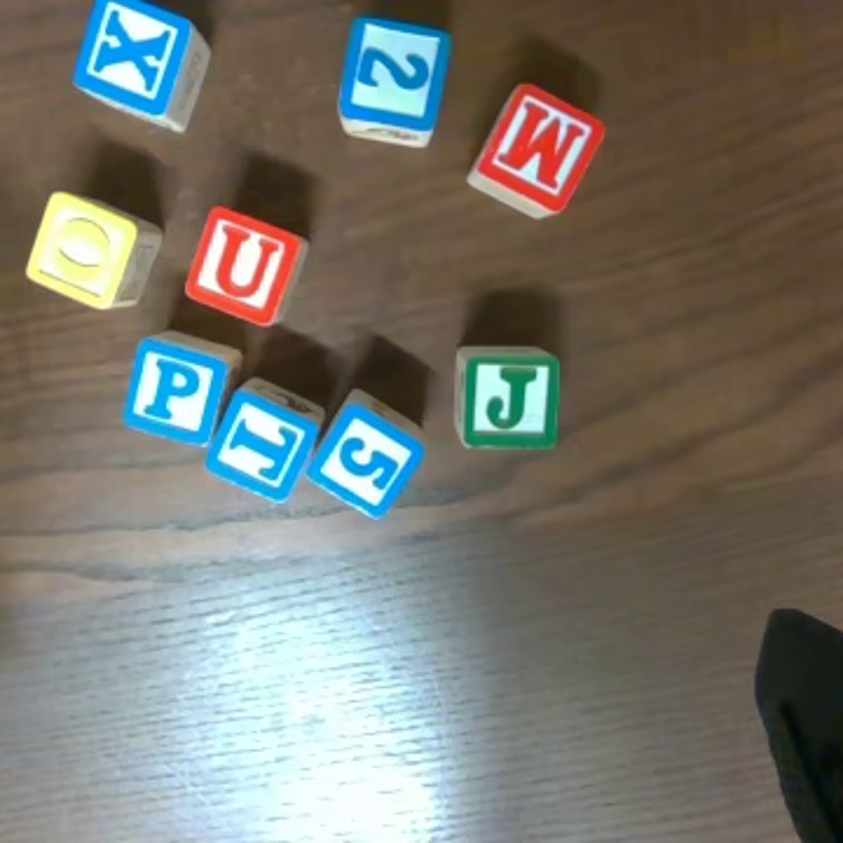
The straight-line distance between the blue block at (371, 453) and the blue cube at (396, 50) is 5 inches.
